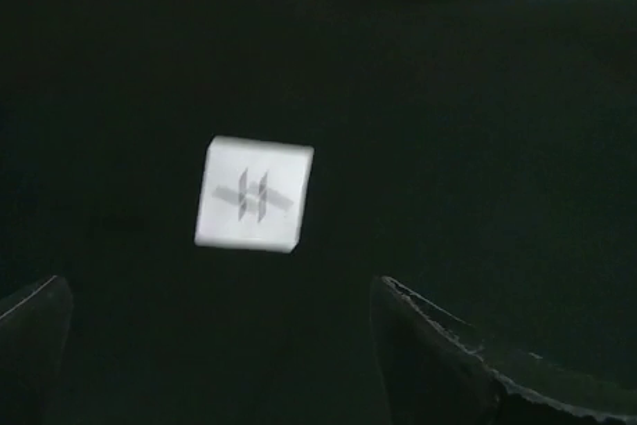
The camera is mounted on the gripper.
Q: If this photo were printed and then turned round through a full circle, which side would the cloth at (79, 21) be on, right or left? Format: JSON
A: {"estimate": "left"}
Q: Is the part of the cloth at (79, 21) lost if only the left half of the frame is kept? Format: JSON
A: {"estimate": "no"}
